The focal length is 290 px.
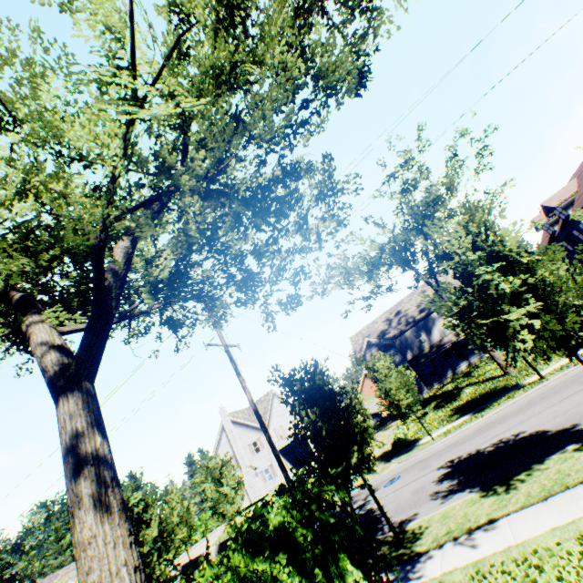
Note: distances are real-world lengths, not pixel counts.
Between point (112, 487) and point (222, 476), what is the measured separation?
83.7ft

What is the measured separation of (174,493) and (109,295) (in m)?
30.0

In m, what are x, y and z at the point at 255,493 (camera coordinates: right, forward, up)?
(-4.54, 36.81, -25.48)

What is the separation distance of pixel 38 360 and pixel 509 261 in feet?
34.7

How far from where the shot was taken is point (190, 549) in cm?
4575

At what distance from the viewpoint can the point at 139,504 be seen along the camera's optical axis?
15305 millimetres

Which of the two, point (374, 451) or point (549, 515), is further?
point (374, 451)

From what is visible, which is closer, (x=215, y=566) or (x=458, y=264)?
(x=215, y=566)

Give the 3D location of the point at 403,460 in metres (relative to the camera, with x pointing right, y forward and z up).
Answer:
(6.94, 18.14, -10.52)

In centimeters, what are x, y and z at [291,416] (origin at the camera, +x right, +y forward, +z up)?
(-7, 4469, -1920)

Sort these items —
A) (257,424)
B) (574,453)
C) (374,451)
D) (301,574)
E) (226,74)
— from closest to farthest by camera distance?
(226,74) → (301,574) → (574,453) → (374,451) → (257,424)

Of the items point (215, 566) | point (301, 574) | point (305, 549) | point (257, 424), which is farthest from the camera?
point (257, 424)

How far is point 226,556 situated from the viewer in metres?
4.84

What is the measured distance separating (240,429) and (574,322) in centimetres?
3994

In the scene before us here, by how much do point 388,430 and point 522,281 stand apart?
2538 centimetres

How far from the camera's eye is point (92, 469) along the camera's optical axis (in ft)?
9.97

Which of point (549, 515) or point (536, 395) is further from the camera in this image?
point (536, 395)

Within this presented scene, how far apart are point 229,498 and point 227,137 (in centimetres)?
2726

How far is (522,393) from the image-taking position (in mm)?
15961

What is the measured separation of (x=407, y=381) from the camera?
60.8ft

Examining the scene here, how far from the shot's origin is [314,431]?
31.1 ft

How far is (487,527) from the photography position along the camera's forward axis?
702cm

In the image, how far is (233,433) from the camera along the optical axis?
3991 centimetres
